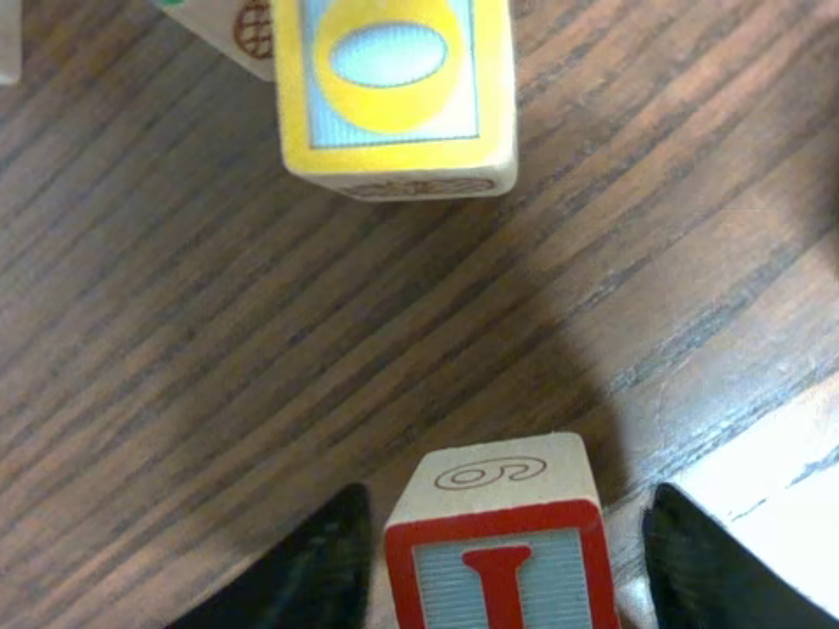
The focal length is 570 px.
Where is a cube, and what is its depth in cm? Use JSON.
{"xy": [495, 540], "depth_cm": 7.4}
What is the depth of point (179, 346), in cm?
10.7
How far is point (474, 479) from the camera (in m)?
0.087
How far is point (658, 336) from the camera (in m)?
0.103
